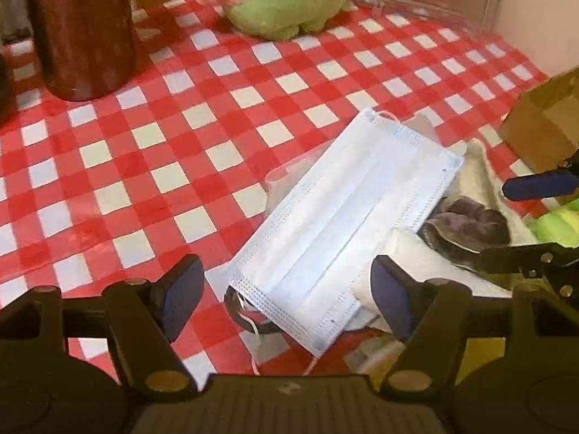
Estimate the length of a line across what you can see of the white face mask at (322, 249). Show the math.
Actual span ≈ 17.5 cm
Endpoints: (268, 318), (418, 132)
Apparent span = sqrt((418 - 268)^2 + (318 - 132)^2) = 239 px
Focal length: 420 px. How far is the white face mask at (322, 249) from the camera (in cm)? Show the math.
Depth = focal length * actual span / apparent span = 420 * 17.5 / 239 = 30.8 cm
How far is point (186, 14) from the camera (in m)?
0.505
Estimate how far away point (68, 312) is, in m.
0.081
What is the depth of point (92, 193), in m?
0.331
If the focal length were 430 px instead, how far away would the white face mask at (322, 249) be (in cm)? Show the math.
Depth = focal length * actual span / apparent span = 430 * 17.5 / 239 = 31.5 cm
